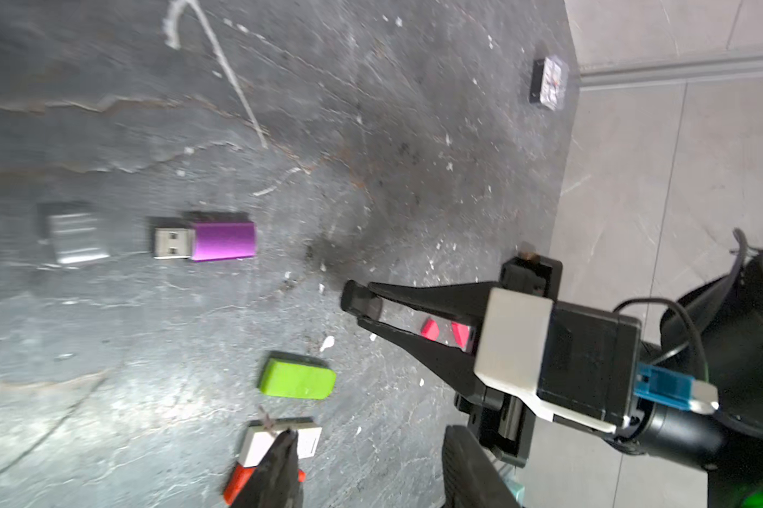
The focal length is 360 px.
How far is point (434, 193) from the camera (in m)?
0.336
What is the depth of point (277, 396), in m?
0.208
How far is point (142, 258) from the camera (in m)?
0.150
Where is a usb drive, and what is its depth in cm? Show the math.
Pixel: (207, 241)
Opposite edges: (153, 241), (255, 241)
Size in the image = 255 − 153 = 102 px
Real size ≈ 4.4 cm
Depth = focal length × real size / size in the image = 360 × 4.4 / 102 = 15.5 cm
